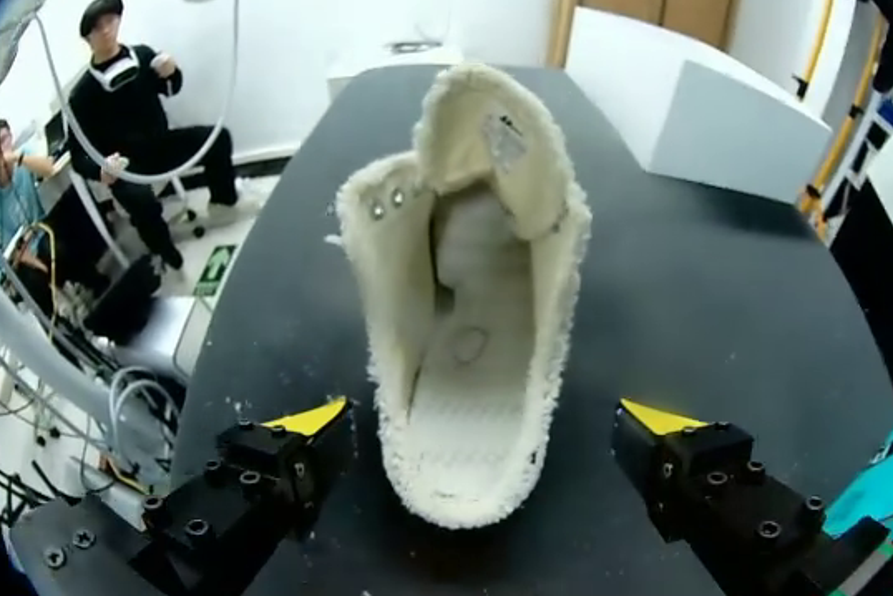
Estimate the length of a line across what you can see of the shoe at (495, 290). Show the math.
Actual size ≈ 8.4 cm
Endpoints: (364, 316), (577, 275)
Size in the image = sqrt((577 - 364)^2 + (316 - 275)^2) = 217 px
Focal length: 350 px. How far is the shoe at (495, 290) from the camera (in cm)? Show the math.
Distance from the camera = focal length * actual size / size in the image = 350 * 8.4 / 217 = 13.5 cm
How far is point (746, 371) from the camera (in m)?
0.196
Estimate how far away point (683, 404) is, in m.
0.182
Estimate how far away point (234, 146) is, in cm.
144.9
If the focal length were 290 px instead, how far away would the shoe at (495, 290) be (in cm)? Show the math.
Distance from the camera = focal length * actual size / size in the image = 290 * 8.4 / 217 = 11.2 cm
